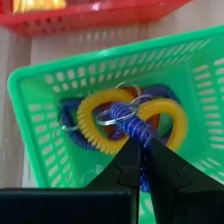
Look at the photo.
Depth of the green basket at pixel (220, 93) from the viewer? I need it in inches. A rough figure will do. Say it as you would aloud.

six inches

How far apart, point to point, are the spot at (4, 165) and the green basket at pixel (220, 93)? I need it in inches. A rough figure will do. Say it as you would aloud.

seven inches

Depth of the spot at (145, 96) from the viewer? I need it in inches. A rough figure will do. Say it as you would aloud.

six inches

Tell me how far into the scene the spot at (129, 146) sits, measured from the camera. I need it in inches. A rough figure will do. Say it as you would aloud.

four inches

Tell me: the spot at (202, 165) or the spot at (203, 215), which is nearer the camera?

the spot at (203, 215)

